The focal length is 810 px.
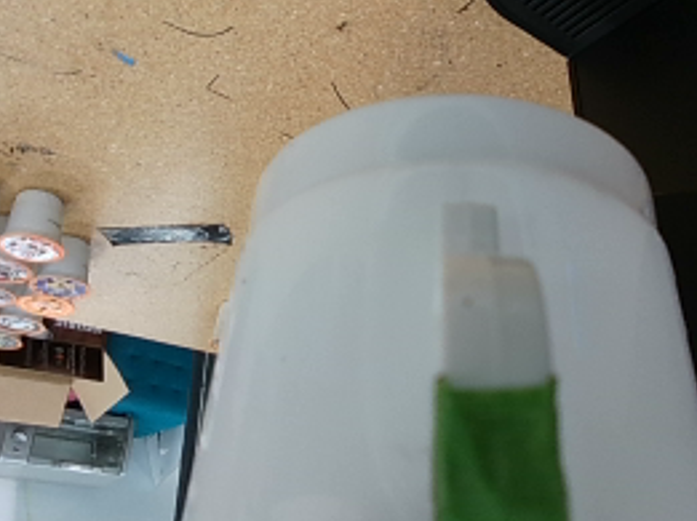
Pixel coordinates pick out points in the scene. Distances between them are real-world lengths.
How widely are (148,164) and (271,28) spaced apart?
18.8 cm

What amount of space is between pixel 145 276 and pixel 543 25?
0.503 meters

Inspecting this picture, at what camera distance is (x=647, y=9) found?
0.418m

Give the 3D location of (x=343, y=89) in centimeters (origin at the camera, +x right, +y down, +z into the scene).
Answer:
(-0.3, -11.2, 53.4)

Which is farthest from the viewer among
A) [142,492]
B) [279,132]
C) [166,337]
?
[142,492]

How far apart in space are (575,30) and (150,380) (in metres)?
2.445

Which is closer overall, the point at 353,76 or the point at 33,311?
the point at 353,76

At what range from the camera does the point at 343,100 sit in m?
0.545

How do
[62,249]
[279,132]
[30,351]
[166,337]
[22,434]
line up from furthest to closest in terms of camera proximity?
[22,434] → [30,351] → [166,337] → [62,249] → [279,132]

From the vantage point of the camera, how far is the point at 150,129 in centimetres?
58.3

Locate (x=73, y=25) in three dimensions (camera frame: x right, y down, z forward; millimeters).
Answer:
(-160, -138, 489)

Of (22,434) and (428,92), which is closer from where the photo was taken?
(428,92)

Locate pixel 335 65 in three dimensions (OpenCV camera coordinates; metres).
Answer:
(-0.008, -0.122, 0.513)

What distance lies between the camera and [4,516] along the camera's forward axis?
268.1cm

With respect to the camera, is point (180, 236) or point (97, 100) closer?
point (97, 100)

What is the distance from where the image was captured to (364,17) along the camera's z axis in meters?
0.473

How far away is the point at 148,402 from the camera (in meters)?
2.696

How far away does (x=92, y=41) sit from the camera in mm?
501

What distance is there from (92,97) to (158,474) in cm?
262.4

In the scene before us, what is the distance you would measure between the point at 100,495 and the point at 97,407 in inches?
28.88

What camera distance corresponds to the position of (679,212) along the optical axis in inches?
10.31

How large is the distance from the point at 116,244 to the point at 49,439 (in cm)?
215.7

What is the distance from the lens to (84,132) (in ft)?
1.931
